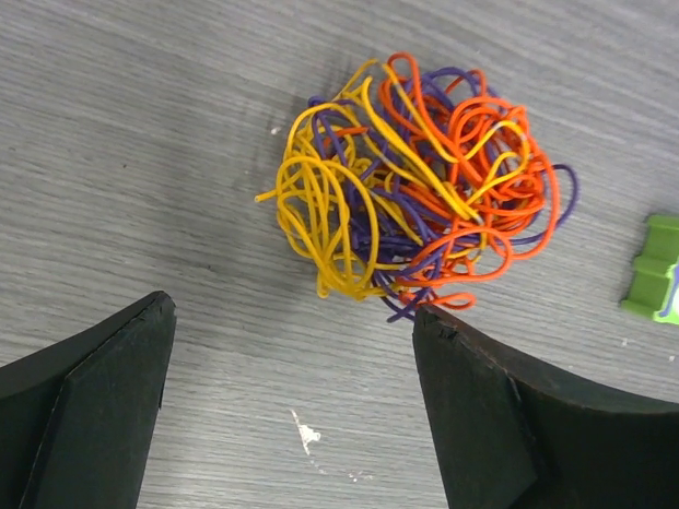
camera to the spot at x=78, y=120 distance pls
15.2 centimeters
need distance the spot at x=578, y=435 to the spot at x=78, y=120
16.3 centimeters
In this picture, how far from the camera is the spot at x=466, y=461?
10.4 centimeters
